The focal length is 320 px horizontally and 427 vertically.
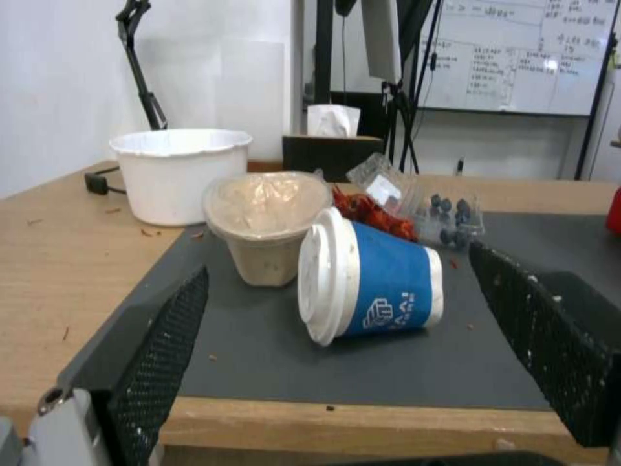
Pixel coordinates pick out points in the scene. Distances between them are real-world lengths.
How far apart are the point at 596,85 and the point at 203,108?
10.527 feet

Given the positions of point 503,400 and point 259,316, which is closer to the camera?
point 503,400

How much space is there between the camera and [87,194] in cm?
60.3

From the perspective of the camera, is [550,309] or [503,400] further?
[503,400]

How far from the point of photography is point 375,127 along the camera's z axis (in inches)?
98.91

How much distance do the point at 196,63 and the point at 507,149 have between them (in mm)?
2965

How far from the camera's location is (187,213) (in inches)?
19.03

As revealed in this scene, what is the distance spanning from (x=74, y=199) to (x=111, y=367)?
63.9 cm

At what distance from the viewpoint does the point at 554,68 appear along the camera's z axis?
247.3cm

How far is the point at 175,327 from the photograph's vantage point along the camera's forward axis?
0.316ft

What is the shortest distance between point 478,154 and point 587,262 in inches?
108.51

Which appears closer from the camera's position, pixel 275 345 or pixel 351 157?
pixel 275 345

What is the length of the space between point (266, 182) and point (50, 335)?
0.28m

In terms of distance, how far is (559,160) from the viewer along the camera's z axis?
2.93 meters

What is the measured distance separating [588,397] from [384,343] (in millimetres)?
217

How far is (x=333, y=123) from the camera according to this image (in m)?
0.75

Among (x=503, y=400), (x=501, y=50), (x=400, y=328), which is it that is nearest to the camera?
(x=503, y=400)

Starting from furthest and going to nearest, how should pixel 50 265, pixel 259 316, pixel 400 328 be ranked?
pixel 50 265 → pixel 259 316 → pixel 400 328

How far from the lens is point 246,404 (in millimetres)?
229

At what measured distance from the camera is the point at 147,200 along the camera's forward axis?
0.47m

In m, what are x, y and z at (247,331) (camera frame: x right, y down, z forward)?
(-0.056, 0.063, 0.295)

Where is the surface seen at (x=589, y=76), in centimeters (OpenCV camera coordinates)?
(225.8, -99.2, 252.9)

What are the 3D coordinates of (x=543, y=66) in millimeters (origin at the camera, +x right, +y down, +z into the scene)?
(1840, -1022, 2458)
